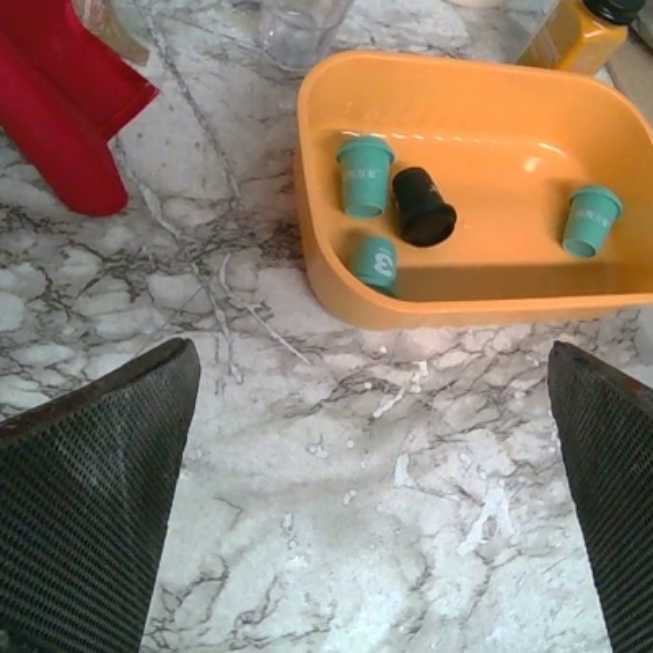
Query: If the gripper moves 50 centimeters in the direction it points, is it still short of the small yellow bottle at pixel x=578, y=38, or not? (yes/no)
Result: No.
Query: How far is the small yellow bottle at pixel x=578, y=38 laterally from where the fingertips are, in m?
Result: 0.141 right
